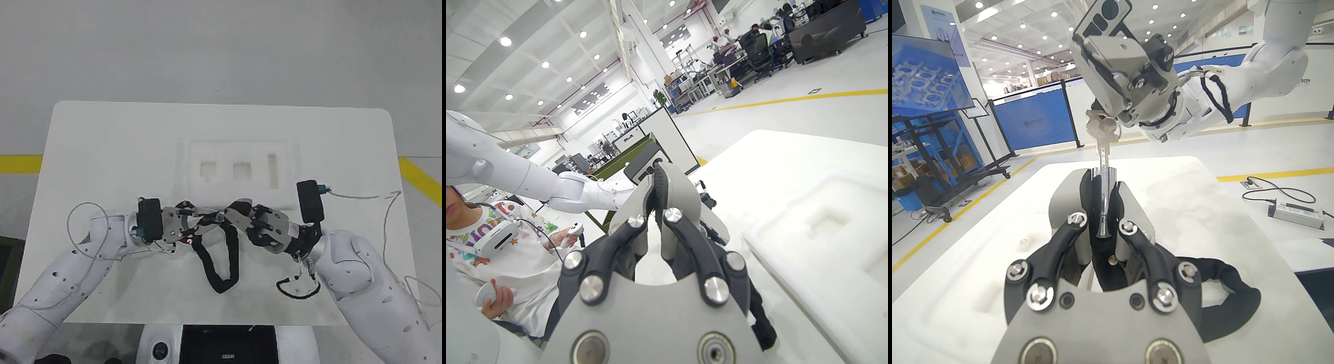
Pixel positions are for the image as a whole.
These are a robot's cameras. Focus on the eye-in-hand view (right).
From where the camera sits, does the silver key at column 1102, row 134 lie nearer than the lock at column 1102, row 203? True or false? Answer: false
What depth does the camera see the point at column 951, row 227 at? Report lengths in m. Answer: It's about 1.547 meters away.
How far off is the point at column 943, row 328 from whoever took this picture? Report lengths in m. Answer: About 0.162 meters from the camera.
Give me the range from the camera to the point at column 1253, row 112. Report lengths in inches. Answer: I'd say 99.1 inches.
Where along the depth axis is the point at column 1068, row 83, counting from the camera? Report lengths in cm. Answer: Maybe 271.3 centimeters.
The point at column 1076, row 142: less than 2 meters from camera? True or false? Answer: false
